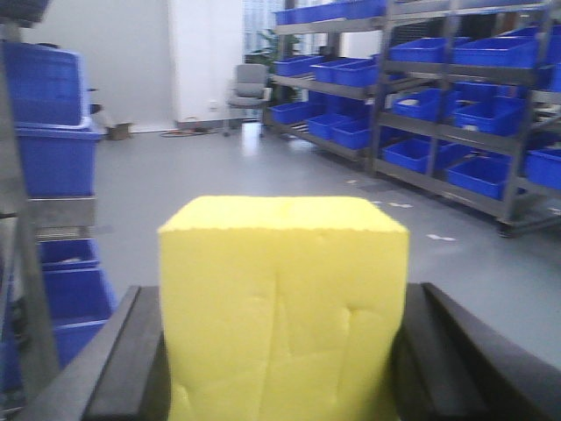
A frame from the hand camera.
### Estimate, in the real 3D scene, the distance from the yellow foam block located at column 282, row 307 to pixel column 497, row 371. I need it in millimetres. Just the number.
39

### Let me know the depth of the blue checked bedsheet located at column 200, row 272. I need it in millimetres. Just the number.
not found

